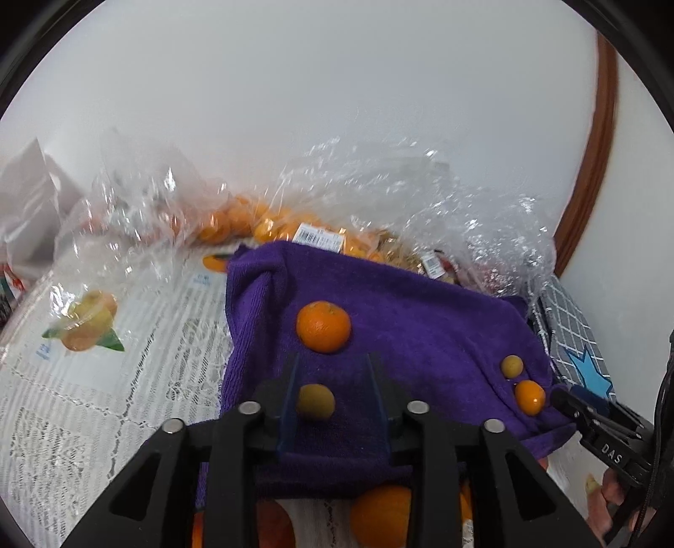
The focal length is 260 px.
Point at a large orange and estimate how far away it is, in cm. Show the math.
Pixel: (323, 326)
Opposite edges: (296, 322), (351, 332)
Size in the image = sqrt((351 - 296)^2 + (332 - 322)^2) = 56 px
True size ≈ 4.2 cm
Distance from the camera = focal length * true size / size in the image = 260 * 4.2 / 56 = 19.5 cm
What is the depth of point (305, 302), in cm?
24.0
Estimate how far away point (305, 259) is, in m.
0.255
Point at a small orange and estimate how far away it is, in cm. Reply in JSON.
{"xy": [530, 397], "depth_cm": 18.3}
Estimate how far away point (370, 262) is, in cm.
27.3
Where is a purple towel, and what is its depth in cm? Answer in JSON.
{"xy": [421, 329], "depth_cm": 25.9}
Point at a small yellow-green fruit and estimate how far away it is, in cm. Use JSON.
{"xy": [315, 401], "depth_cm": 14.1}
